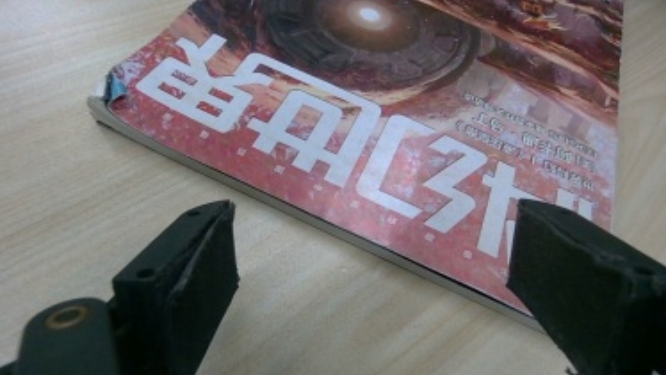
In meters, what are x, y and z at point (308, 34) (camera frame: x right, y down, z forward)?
(-0.010, -0.066, 0.167)

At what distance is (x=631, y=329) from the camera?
0.195 feet

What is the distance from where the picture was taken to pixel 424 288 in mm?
126

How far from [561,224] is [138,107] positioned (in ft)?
0.441

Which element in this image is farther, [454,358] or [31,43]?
[31,43]

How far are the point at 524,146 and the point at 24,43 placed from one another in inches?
7.87

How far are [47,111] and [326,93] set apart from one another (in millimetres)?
100

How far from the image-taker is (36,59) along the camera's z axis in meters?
0.149

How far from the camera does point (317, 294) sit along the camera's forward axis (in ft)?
0.395

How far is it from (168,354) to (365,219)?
78 mm

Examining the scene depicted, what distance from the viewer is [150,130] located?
0.133 metres

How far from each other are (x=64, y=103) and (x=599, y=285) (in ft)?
0.553

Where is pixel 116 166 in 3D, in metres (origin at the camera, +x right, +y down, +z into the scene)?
(-0.073, -0.007, 0.133)

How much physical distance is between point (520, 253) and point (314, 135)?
0.075m

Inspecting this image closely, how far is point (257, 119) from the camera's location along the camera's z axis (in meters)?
0.132

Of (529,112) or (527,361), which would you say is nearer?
(527,361)

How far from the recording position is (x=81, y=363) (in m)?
0.050

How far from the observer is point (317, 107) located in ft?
0.465

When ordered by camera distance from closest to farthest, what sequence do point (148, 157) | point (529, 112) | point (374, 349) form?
point (374, 349), point (148, 157), point (529, 112)

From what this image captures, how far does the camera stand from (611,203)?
0.484ft

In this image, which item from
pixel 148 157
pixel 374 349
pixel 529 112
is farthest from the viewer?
pixel 529 112

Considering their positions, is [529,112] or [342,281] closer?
[342,281]

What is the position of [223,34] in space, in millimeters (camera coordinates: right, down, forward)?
(-44, -62, 158)
